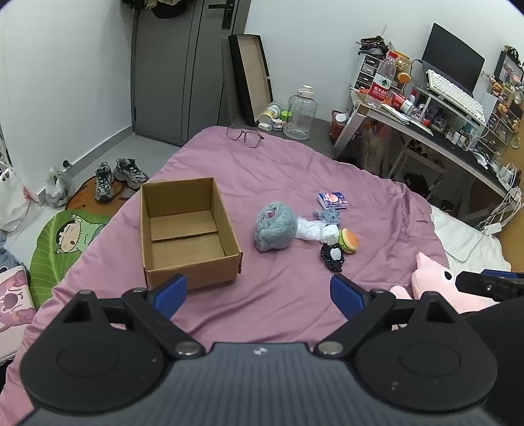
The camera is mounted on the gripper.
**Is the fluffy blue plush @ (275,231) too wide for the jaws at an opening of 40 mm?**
Yes

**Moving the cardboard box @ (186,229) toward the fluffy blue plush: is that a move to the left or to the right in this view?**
Right

